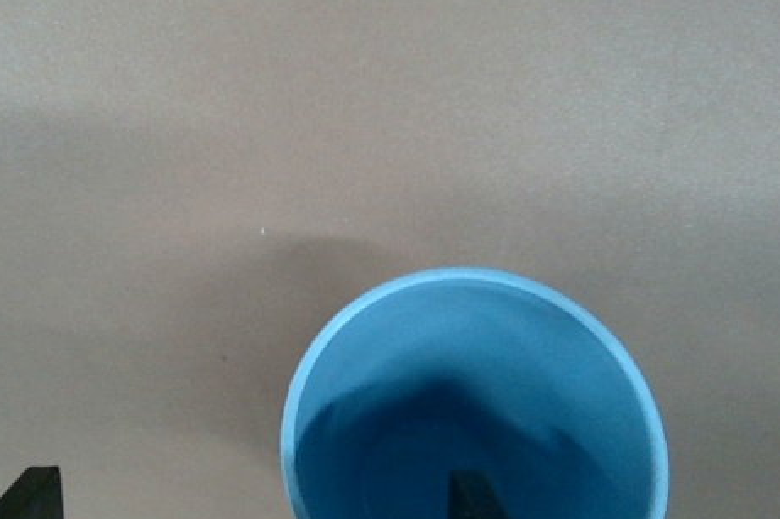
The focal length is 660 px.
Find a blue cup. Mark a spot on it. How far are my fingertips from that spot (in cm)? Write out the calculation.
Where the fingertips would meet: at (255, 508), depth ≈ 16.4 cm
Blue cup: at (454, 367), depth ≈ 18.2 cm
Ahead = object depth − fingertip depth = 18.2 − 16.4 = 1.8 cm
Right of the fingertips ≈ 5.4 cm
Down from the fingertips ≈ -3.3 cm
Total distance = √(ahead² + right² + down²) = √(1.8² + 5.4² + (-3.3)²) = 6.6 cm
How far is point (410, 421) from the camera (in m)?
0.205
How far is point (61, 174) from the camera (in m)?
0.215
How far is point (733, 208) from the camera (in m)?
0.209
